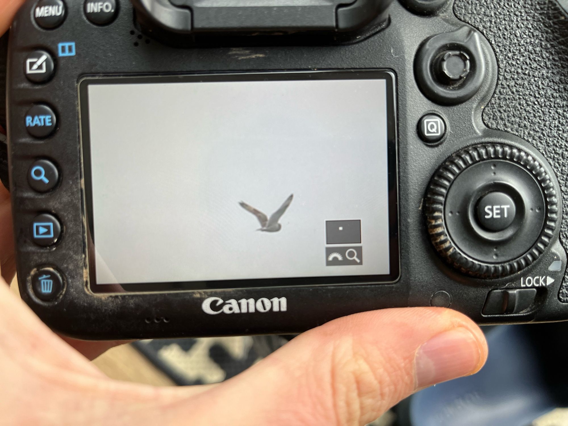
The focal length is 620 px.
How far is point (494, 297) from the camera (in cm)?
13.5
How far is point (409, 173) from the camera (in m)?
0.133
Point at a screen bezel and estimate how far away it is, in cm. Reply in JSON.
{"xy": [250, 78], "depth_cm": 13.2}
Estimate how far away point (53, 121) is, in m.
0.130
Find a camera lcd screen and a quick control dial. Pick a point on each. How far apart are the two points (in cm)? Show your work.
Camera lcd screen: at (240, 179), depth: about 13.2 cm
Quick control dial: at (491, 209), depth: about 12.9 cm
Gap across the image: about 5.3 cm
Depth gap = 13.2 - 12.9 = 0.3 cm
Distance = sqrt(gap across the image^2 + depth gap^2) = sqrt(5.3^2 + 0.3^2) = 5.3 cm
